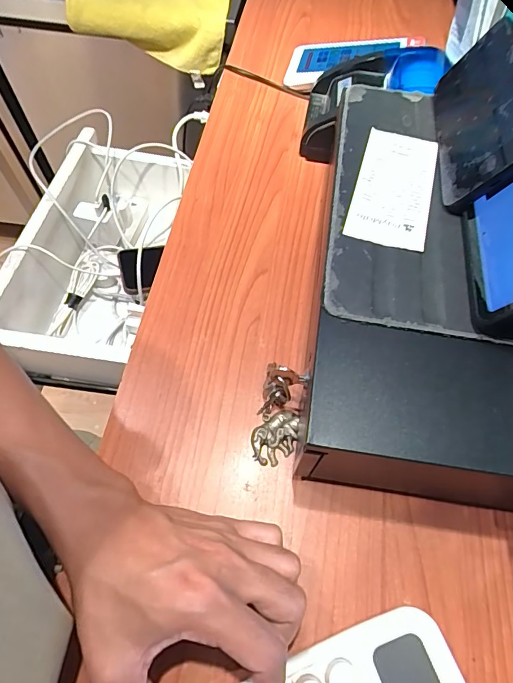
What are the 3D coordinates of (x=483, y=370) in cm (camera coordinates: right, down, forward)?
(13.5, 1.7, 24.6)

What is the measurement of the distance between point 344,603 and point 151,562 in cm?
12.7

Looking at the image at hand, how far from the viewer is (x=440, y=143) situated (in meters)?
0.327

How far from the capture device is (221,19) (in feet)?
2.387

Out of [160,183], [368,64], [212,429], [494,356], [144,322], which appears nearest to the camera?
[494,356]

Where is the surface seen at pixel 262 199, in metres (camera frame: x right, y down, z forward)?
(0.007, -0.148, 0.428)

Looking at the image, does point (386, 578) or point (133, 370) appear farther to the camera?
point (133, 370)

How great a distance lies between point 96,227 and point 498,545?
22.77 inches

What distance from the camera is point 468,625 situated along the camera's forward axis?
0.882 ft

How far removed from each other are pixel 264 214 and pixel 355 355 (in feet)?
0.746

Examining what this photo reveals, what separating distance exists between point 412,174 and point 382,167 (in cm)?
2.4

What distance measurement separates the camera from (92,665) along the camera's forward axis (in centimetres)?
21.5

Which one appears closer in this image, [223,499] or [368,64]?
[223,499]

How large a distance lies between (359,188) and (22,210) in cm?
120.5

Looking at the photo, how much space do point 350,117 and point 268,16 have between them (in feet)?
1.107

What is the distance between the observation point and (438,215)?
11.73 inches

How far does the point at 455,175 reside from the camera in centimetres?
29.8

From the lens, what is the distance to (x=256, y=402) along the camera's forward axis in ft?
1.088

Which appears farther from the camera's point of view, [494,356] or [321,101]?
[321,101]

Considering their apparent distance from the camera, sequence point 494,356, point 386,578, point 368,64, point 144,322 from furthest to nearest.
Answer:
point 368,64, point 144,322, point 386,578, point 494,356

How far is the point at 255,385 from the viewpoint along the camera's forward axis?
338mm

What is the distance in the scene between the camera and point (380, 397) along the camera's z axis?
23.7 cm

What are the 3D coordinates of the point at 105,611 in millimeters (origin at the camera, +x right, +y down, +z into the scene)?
(-75, 134, 224)
